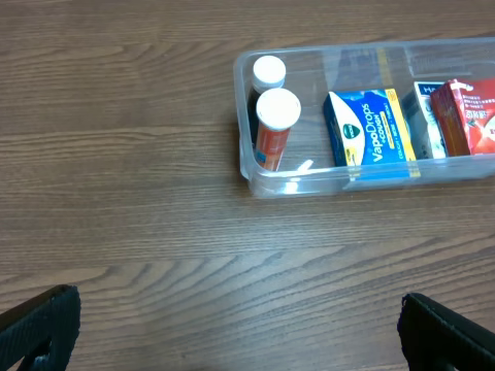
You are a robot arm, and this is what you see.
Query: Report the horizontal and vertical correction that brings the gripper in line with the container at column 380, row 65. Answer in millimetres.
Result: The lateral and vertical move bringing the gripper in line with the container at column 380, row 65 is 152 millimetres to the right and 31 millimetres up.
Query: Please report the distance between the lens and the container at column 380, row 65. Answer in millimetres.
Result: The image puts the container at column 380, row 65 at a depth of 358 millimetres.
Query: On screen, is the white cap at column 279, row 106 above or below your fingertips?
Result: The white cap at column 279, row 106 appears above the fingertips in the picture.
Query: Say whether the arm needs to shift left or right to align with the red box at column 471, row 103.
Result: The side of the gripper that the red box is on is the right.
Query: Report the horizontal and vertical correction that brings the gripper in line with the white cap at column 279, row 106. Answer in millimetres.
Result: Lining the jaws up with the white cap at column 279, row 106 requires a translation of 32 millimetres to the right and 14 millimetres up.
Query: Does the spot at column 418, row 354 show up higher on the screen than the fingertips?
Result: No.
